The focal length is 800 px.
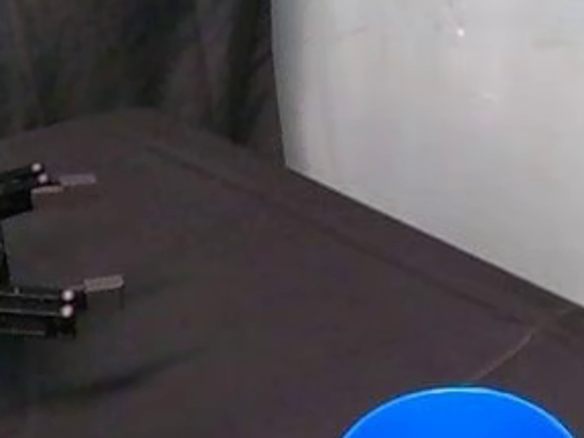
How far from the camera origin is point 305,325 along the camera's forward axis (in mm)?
523

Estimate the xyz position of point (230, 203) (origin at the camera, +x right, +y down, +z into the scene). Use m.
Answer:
(-0.050, -0.012, 0.692)

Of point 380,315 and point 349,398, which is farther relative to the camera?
point 380,315

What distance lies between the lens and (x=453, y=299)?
0.54 metres

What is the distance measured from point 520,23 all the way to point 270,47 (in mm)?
368

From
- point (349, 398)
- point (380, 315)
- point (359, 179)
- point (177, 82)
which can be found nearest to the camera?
point (349, 398)

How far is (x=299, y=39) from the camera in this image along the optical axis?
1.16 meters

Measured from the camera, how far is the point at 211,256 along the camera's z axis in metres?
0.61

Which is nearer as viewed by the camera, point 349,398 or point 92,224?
point 349,398

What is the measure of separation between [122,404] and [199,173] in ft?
1.06

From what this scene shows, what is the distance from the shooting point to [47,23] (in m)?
0.86

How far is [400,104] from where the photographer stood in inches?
40.09

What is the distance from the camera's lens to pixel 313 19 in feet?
3.66

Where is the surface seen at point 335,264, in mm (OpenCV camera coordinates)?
(33, 34, 589)

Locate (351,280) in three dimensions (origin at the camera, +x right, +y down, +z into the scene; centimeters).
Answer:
(4.3, 4.4, 56.9)

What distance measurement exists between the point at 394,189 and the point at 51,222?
1.697 feet

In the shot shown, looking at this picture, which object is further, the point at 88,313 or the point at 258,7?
the point at 258,7

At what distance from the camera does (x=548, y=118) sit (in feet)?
2.71

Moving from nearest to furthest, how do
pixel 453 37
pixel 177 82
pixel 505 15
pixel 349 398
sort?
1. pixel 349 398
2. pixel 505 15
3. pixel 453 37
4. pixel 177 82

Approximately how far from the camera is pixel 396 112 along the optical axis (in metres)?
1.03

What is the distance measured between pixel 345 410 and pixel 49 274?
26.7cm

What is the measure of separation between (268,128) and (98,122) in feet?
0.97

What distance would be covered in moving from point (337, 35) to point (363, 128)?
0.13 meters
